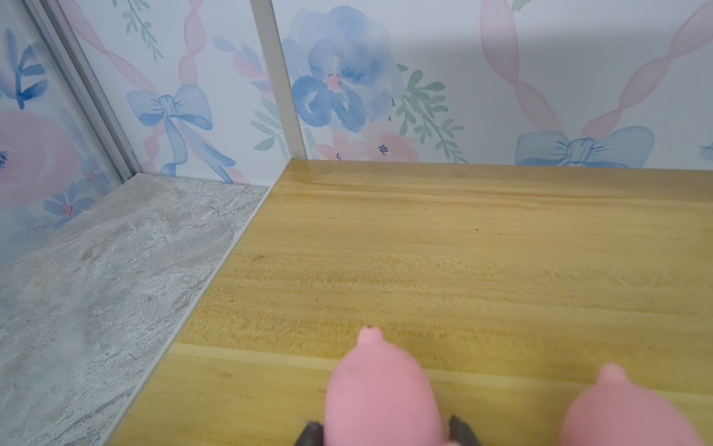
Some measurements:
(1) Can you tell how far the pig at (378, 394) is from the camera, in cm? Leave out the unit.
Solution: 8.6
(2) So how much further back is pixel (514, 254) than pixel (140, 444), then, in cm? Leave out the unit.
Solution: 4.4
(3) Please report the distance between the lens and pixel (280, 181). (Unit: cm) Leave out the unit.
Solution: 22.7
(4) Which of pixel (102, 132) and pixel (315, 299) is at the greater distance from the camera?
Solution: pixel (102, 132)
